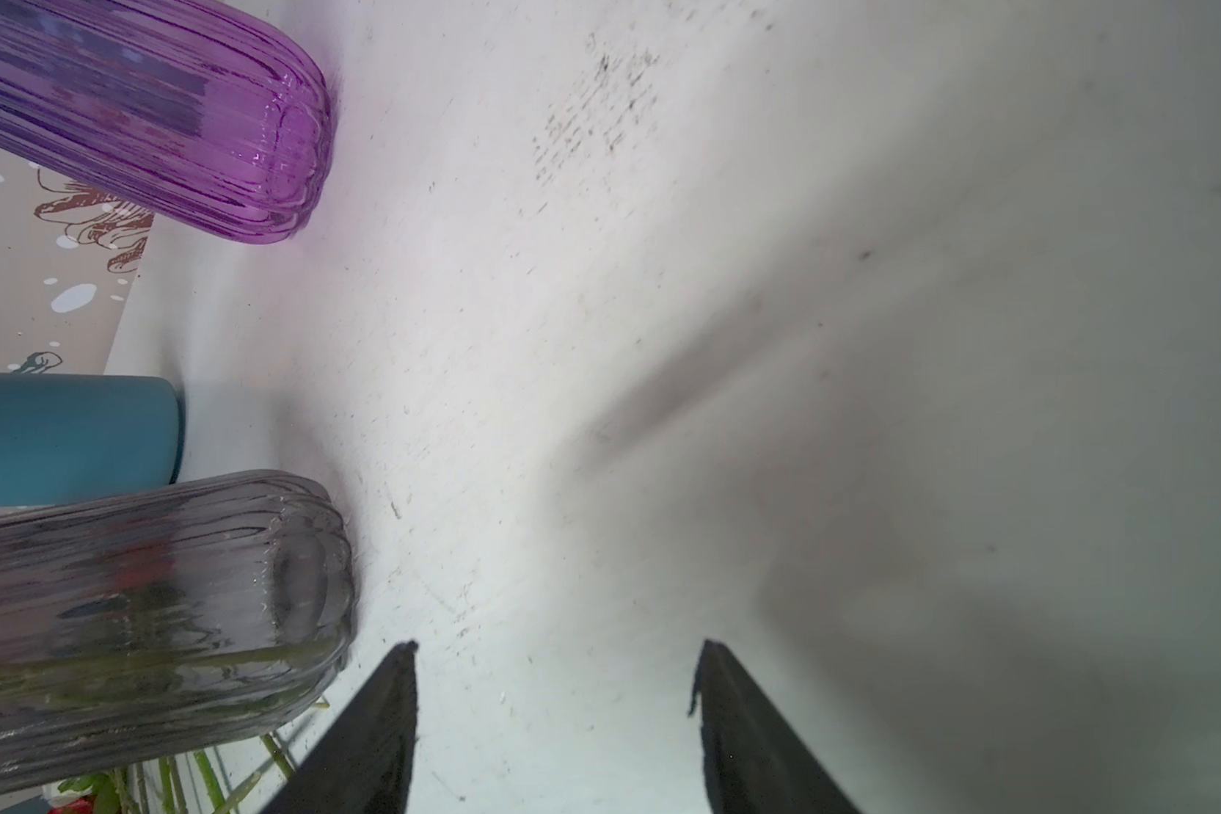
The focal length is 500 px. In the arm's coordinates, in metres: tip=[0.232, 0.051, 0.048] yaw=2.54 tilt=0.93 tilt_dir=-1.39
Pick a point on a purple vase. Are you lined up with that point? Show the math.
Purple vase: at (99, 70)
Going straight down, the gripper lands at: (656, 621)
Gap right in the image ≈ -0.205 m
Gap up in the image ≈ 0.193 m
Image right, in the arm's axes = (cos(yaw), sin(yaw)) = (cos(2.54), sin(2.54)) = (-0.824, 0.566)
Image up, in the arm's axes = (-sin(yaw), cos(yaw)) = (-0.566, -0.824)
Move = gap right × image right + gap up × image up = -0.205 × (-0.824, 0.566) + 0.193 × (-0.566, -0.824) = (0.060, -0.275) m
Goal = tip + move = (0.232, 0.051) + (0.060, -0.275) = (0.292, -0.224) m
Length of the move = √(0.060² + (-0.275)²) = 0.281 m
Lined up (within 0.02 m)? 0.281 ≥ 0.02, so no
